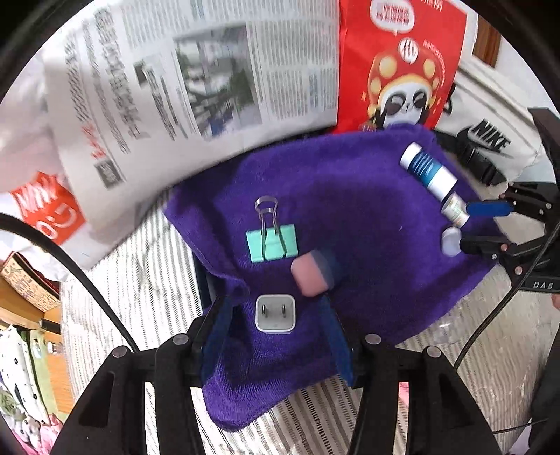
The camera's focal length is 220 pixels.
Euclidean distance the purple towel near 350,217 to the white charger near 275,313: 4.8 in.
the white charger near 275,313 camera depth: 5.5 in.
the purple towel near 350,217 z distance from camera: 8.0 in.
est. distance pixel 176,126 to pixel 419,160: 10.2 in.
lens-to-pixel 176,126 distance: 5.6 in.
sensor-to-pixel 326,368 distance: 5.0 in.
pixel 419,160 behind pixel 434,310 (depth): 2.3 in.
